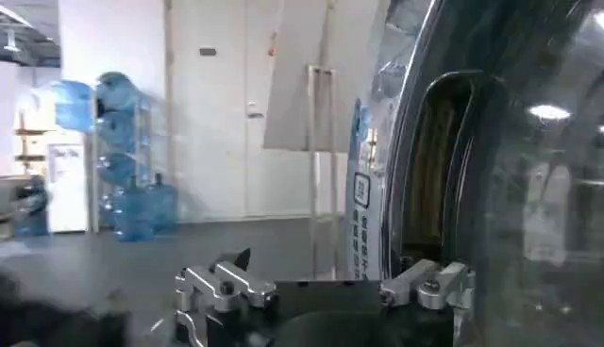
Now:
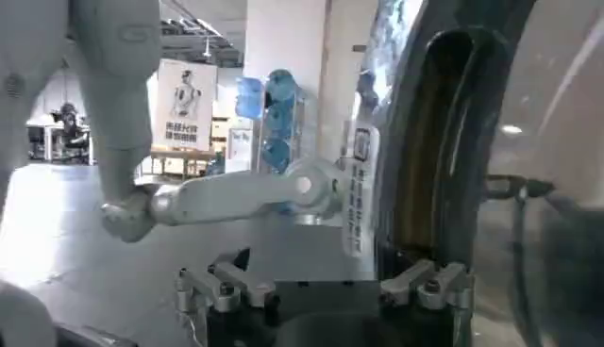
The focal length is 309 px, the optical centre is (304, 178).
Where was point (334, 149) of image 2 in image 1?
[193, 159]
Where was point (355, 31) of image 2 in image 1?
[200, 33]
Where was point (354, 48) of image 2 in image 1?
[202, 52]
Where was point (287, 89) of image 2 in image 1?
[124, 94]
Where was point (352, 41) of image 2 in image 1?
[198, 44]
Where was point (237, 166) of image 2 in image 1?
[66, 190]
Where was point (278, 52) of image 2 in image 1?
[110, 51]
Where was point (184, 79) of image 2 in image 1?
out of view
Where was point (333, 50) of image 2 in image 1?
[177, 52]
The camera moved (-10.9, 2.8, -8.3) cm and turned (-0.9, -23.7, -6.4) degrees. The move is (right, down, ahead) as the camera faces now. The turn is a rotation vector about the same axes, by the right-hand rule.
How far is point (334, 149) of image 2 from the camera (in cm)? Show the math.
Match in image 1: (193, 159)
Lens distortion: small
With the camera's turn undone = (193, 159) rotated by (0.9, 23.7, 6.4) degrees = (328, 151)
Shift in x = 328 − 334 = -6 px, too small to triangulate
Depth ≈ 338.1 cm
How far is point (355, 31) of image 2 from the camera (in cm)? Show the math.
Match in image 1: (200, 33)
Lens distortion: small
With the camera's turn undone = (200, 33) rotated by (0.9, 23.7, 6.4) degrees = (347, 29)
Shift in x = 347 − 355 = -8 px, too small to triangulate
Depth ≈ 325.1 cm
